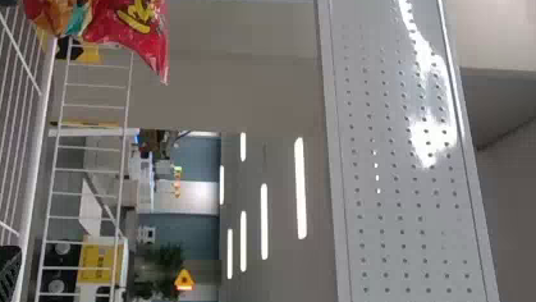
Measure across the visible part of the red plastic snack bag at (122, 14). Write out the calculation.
Actual size ≈ 8.2 cm
Edge pixels: (91, 14), (165, 14)
Size in the image = 165 − 91 = 74 px
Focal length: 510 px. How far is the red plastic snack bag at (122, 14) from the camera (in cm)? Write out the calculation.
Distance from the camera = focal length × actual size ÷ size in the image = 510 × 8.2 ÷ 74 = 56.5 cm
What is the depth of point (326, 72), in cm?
64.9
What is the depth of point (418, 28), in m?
0.69
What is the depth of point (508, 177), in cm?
244.6
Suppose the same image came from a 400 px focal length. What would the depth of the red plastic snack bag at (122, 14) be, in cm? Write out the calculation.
Distance from the camera = focal length × actual size ÷ size in the image = 400 × 8.2 ÷ 74 = 44.3 cm
